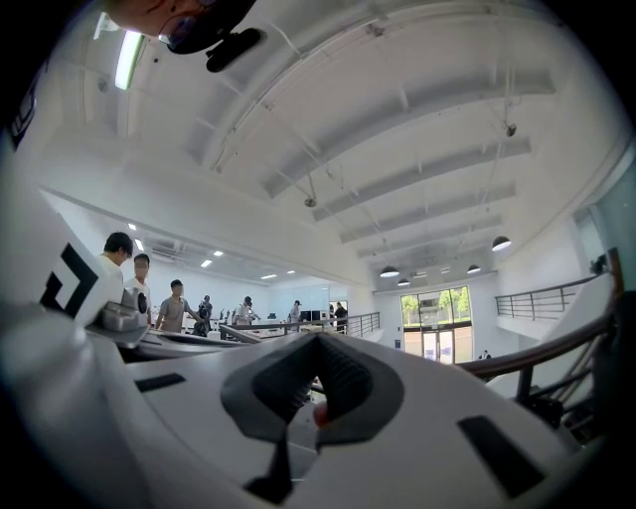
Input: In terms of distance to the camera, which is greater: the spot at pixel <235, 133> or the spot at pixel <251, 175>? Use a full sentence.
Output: Of the spot at pixel <235, 133> and the spot at pixel <251, 175>, the one farther from the camera is the spot at pixel <251, 175>.
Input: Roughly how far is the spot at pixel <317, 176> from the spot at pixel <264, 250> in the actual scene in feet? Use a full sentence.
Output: The straight-line distance between the spot at pixel <317, 176> and the spot at pixel <264, 250> is 5.8 ft.
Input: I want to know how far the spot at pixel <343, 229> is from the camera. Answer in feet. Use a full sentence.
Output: Along the camera's viewing axis, the spot at pixel <343, 229> is 15.1 ft out.
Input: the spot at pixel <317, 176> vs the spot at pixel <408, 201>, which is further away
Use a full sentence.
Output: Out of the spot at pixel <317, 176> and the spot at pixel <408, 201>, the one further from the camera is the spot at pixel <408, 201>.
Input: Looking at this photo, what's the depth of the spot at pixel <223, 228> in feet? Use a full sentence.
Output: Relative to the camera, the spot at pixel <223, 228> sits at a depth of 6.8 ft.
